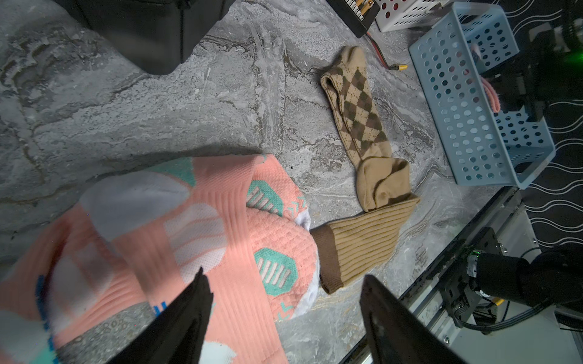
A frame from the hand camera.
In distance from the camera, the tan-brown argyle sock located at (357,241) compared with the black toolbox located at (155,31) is farther.
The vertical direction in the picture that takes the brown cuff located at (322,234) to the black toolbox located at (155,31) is up.
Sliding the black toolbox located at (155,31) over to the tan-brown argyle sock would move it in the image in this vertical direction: down.
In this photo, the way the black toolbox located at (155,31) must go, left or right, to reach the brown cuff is right.
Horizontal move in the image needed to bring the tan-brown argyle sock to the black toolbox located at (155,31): left.
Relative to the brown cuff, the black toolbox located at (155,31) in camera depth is closer.
